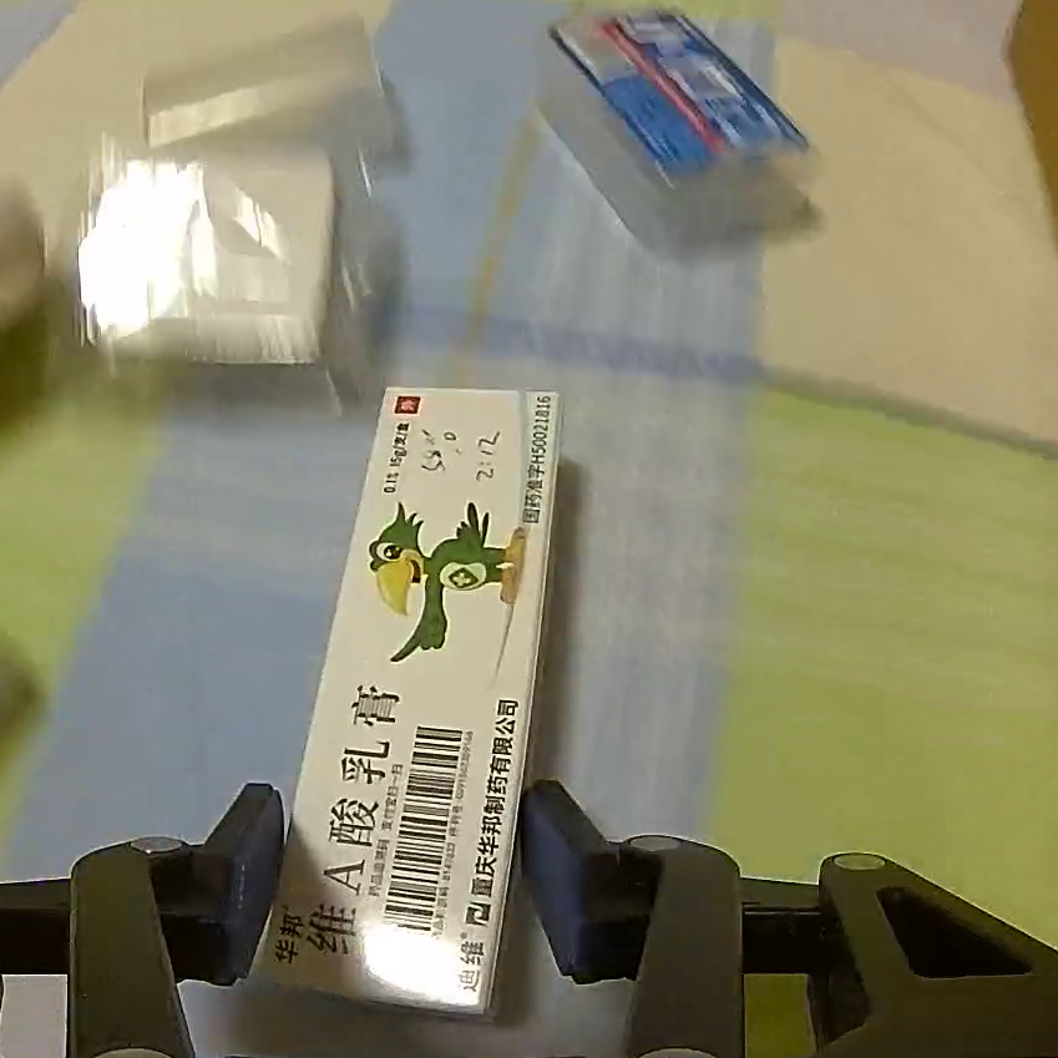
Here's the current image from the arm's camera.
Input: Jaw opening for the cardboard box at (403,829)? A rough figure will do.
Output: 3 centimeters
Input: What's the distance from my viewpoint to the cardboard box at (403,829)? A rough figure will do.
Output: 13 centimeters
